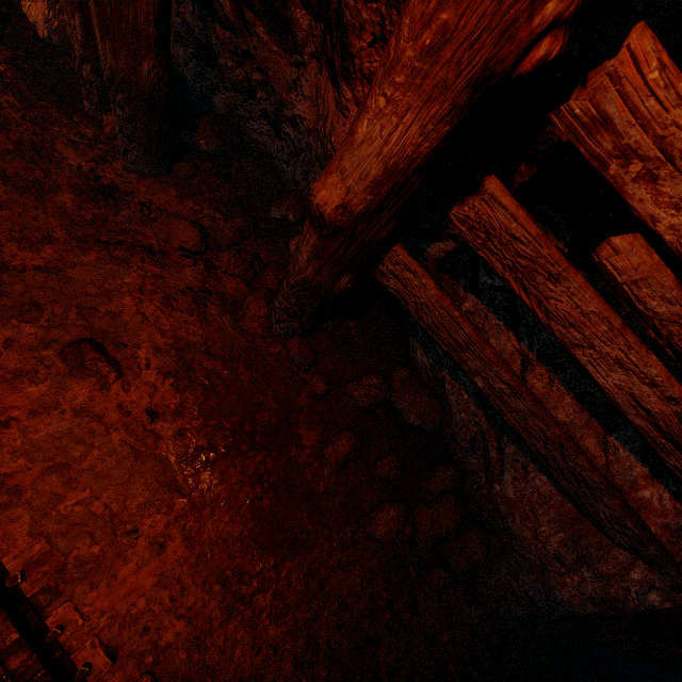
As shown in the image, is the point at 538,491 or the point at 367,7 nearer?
the point at 367,7

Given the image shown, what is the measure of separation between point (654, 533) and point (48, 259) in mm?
3686

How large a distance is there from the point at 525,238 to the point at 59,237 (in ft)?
8.63

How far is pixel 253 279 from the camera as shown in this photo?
2.53 m

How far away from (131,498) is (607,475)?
97.7 inches

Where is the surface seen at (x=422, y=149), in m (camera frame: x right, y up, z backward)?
(0.26, 0.61, -1.09)

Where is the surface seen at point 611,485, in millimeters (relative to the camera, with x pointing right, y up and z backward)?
(1358, -726, -1714)

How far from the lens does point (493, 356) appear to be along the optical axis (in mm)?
1698

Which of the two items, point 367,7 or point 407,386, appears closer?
point 367,7

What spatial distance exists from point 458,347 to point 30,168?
2.81 m

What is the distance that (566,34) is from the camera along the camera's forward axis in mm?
811

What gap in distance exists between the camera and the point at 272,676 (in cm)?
172

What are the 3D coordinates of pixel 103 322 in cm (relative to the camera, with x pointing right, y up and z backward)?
(-135, 11, -194)

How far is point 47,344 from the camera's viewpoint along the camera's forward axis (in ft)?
5.92

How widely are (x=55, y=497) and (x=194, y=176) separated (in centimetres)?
228

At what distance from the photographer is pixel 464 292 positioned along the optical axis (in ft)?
7.25

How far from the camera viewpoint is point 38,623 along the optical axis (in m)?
1.39

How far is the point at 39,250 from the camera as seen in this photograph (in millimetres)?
2064

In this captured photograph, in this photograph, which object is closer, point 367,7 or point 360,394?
point 367,7

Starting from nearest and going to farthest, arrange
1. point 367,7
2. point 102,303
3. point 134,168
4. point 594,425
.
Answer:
point 367,7, point 594,425, point 102,303, point 134,168

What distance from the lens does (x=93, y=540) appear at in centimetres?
155

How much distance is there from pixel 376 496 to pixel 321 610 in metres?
0.69

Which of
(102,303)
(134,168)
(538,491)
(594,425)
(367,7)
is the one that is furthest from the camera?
(134,168)
